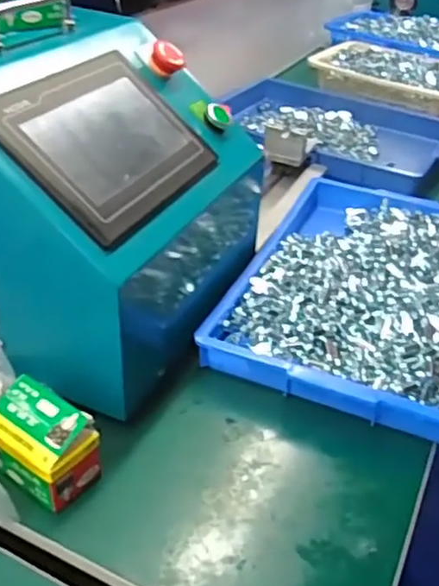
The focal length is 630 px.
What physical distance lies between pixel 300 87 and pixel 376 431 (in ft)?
2.970

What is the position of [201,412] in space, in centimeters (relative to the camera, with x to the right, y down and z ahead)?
(-1.7, 11.5, 61.4)

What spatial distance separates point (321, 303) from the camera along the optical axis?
2.265 ft

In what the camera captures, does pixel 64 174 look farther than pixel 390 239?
No

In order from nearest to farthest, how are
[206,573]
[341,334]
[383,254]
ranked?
[206,573] < [341,334] < [383,254]

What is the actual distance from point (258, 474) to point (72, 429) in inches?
6.70

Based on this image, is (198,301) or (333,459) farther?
(198,301)

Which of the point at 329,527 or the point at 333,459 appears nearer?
the point at 329,527

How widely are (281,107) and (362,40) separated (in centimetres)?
36.0

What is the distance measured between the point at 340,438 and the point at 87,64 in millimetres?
425

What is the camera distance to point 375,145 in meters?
1.137

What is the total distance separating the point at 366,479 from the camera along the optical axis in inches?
22.12

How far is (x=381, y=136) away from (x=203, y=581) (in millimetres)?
943

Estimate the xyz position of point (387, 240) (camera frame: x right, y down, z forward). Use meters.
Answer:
(0.218, -0.068, 0.801)

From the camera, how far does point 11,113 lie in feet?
1.638

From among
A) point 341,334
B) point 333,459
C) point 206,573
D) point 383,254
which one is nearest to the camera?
point 206,573

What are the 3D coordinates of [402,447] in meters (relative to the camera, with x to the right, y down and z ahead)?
(0.172, 0.145, 0.588)

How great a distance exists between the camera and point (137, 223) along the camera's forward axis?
1.732 ft

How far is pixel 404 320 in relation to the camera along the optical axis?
676 millimetres

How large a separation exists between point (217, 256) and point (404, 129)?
636mm

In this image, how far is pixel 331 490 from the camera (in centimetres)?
55.2

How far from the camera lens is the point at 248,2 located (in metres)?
1.351

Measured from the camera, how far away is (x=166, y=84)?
26.64 inches
